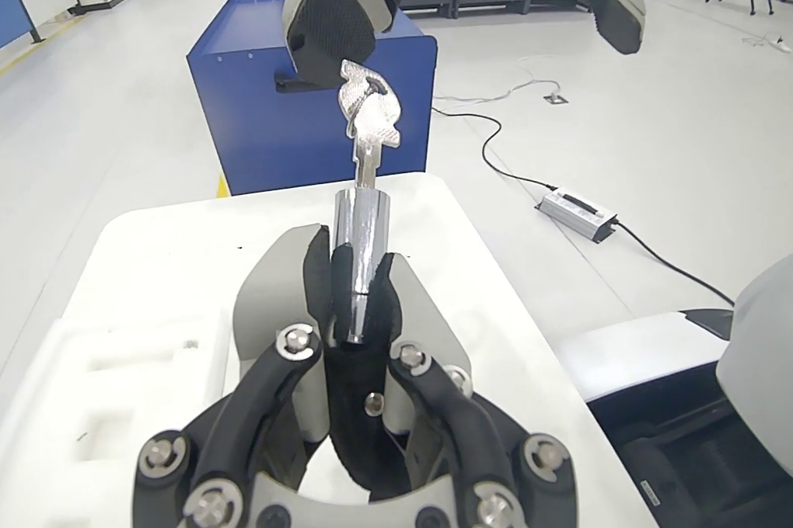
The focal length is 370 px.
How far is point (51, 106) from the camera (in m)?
2.568
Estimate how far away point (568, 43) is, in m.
3.101
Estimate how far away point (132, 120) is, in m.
2.319
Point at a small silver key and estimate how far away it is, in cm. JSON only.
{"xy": [369, 106], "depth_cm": 13.4}
